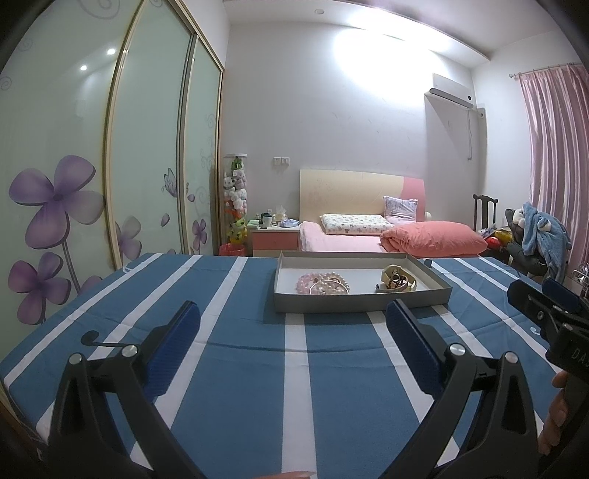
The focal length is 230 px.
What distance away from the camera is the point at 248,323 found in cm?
31.4

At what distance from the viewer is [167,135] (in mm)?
1212

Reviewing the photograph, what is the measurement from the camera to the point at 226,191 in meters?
2.141

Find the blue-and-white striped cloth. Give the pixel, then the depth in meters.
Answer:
[236, 354], 0.248 meters

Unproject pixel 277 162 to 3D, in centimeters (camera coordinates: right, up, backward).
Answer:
(-17.2, 81.8, -229.1)

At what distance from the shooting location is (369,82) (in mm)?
2062

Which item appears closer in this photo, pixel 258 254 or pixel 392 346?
pixel 392 346

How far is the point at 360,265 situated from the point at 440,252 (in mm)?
1017

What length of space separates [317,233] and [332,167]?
804 millimetres

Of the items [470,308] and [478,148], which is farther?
[478,148]

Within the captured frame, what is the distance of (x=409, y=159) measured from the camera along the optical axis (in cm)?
229.4

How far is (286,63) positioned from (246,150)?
1.151m

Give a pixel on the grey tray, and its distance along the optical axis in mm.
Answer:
[360, 302], 338 mm

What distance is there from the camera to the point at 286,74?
2036 millimetres

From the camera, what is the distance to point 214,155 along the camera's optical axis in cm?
213.6

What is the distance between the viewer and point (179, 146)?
1.383m

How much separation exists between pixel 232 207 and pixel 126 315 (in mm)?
1982

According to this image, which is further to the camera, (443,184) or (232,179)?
(443,184)

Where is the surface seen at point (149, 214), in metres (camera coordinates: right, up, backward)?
(-0.838, 0.147, -1.117)
